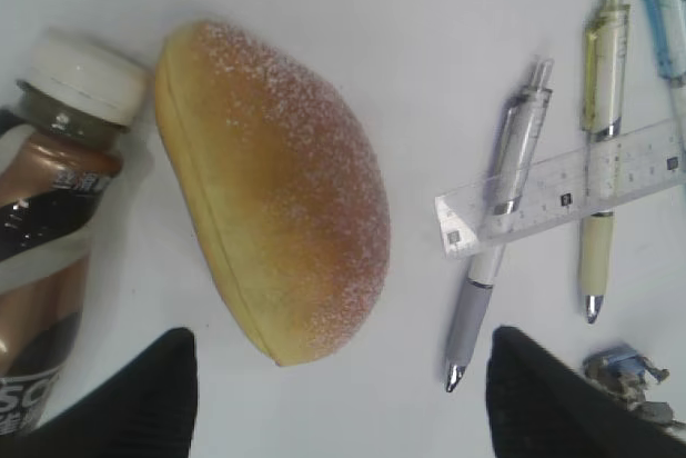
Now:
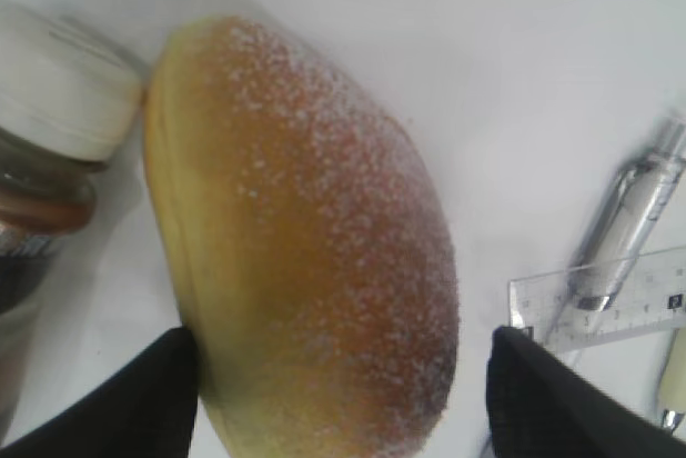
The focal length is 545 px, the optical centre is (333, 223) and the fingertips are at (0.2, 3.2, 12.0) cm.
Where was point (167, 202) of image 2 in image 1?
[179, 143]
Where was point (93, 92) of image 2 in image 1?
[118, 76]
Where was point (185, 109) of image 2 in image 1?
[184, 78]
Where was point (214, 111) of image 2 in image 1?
[203, 76]
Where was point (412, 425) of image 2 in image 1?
[364, 266]
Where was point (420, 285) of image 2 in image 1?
[351, 166]
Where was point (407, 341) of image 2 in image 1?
[349, 203]
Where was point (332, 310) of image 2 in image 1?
[298, 188]
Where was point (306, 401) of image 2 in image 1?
[292, 259]
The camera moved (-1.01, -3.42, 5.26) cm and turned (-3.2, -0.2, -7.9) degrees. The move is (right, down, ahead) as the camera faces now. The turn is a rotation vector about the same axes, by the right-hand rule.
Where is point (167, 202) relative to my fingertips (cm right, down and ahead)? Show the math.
Match in image 1: (179, 143)
Lens distortion: small
With the camera's turn undone = (179, 143) rotated by (3.2, 0.2, 7.9) degrees = (194, 91)
Parallax in y = 91 - 202 = -111 px
Pixels from centre = 91 - 223 = -132 px
Depth = (focal length · move down - pixels from centre · move ahead) / parallax = (545 · (-3.42) - (-132) · 5.26) / (-111) = (-1863.9 - (-694.32)) / (-111) = -1169.58 / (-111) = 10.5 cm
Right of the camera = (x - centre x) · depth / focal length = (167 - 333) · 10.5 / 545 = -3.2 cm
Down from the camera = (y - centre y) · depth / focal length = (202 - 223) · 10.5 / 545 = -0.4 cm
From the fingertips = (right, down, depth) - fingertips = (-3.2, -0.4, 10.5) - (0.2, 3.2, 12.0) = (-3.4, -3.6, -1.5) cm
Would the fingertips close on that exact spot? no
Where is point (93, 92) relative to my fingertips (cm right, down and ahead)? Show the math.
Match in image 1: (118, 76)
Lens distortion: small
With the camera's turn undone = (118, 76) rotated by (3.2, 0.2, 7.9) degrees = (141, 14)
Parallax in y = 14 - 92 = -78 px
Pixels from centre = 14 - 223 = -209 px
Depth = (focal length · move down - pixels from centre · move ahead) / parallax = (545 · (-3.42) - (-209) · 5.26) / (-78) = (-1863.9 - (-1099.34)) / (-78) = -764.56 / (-78) = 9.8 cm
Right of the camera = (x - centre x) · depth / focal length = (93 - 333) · 9.8 / 545 = -4.3 cm
Down from the camera = (y - centre y) · depth / focal length = (92 - 223) · 9.8 / 545 = -2.4 cm
From the fingertips = (right, down, depth) - fingertips = (-4.3, -2.4, 9.8) - (0.2, 3.2, 12.0) = (-4.5, -5.6, -2.2) cm
Would the fingertips close on that exact spot? no
